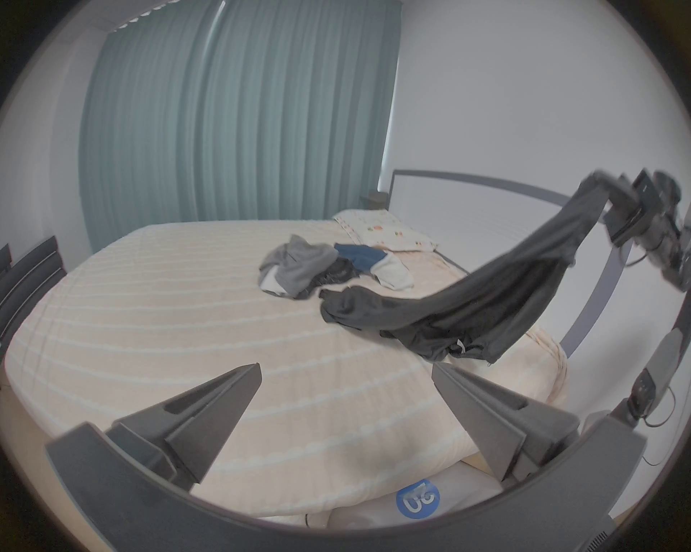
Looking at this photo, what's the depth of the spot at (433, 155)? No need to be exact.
37 in

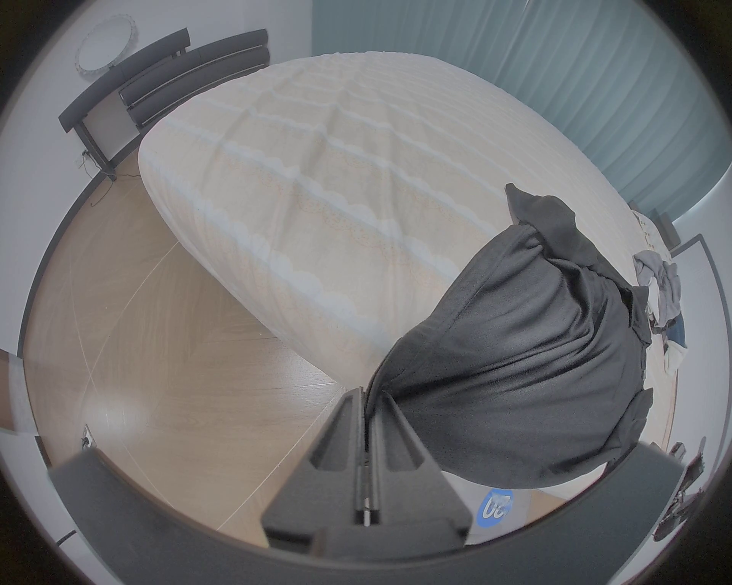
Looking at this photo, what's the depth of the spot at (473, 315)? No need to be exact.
5 in

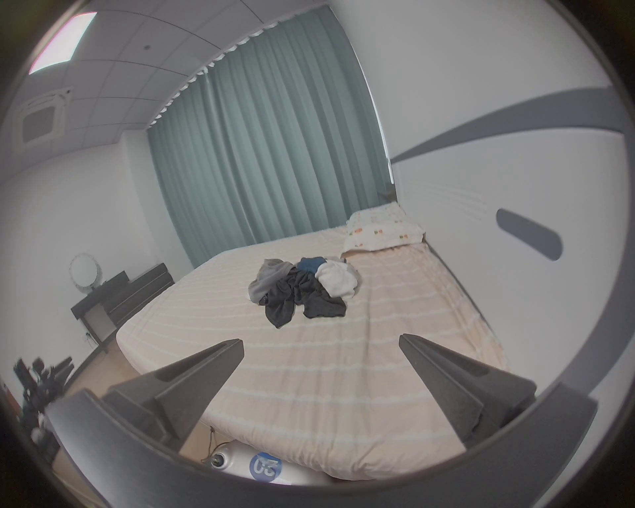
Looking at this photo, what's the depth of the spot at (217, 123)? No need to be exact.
62 in

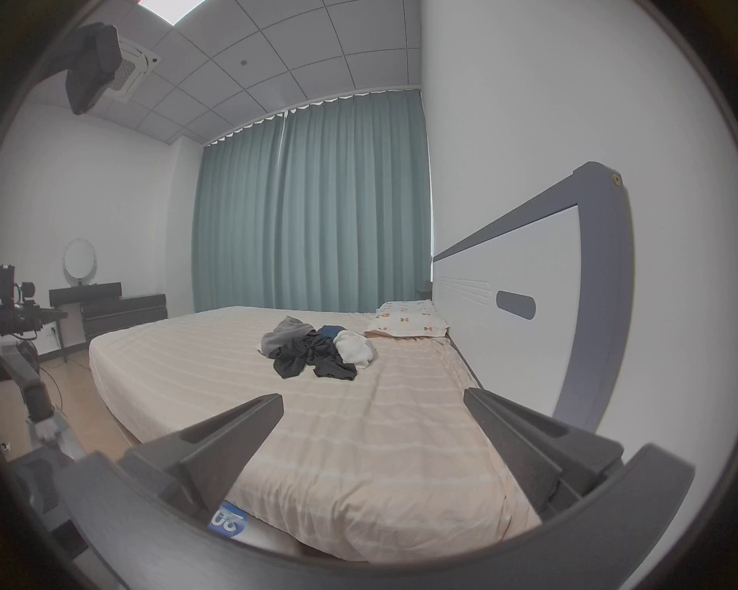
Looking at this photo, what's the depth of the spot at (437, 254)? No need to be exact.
52 in

